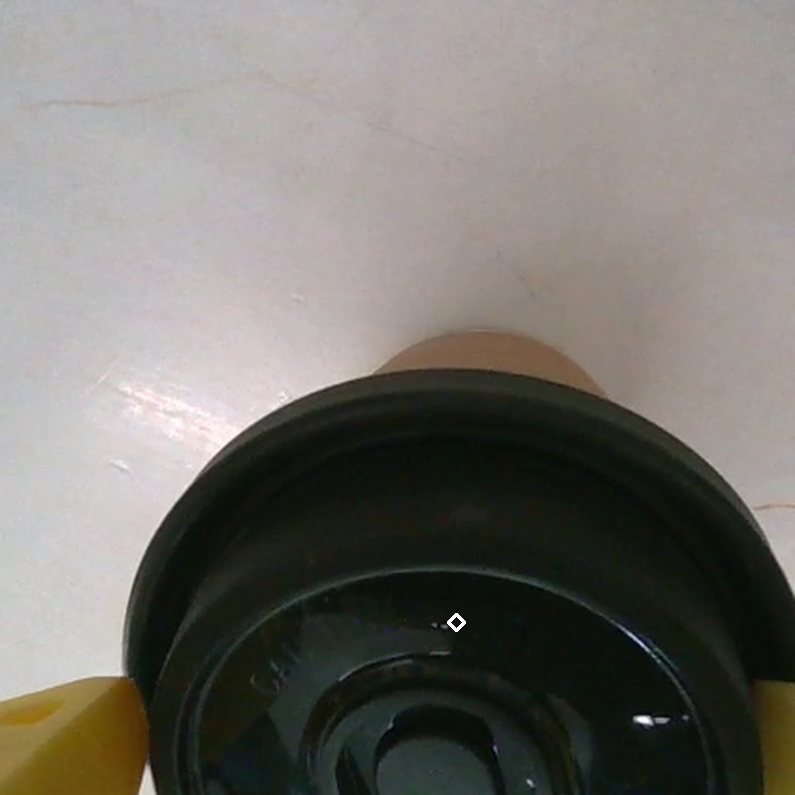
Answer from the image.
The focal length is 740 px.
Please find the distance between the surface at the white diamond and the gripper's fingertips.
Estimated at 20 millimeters.
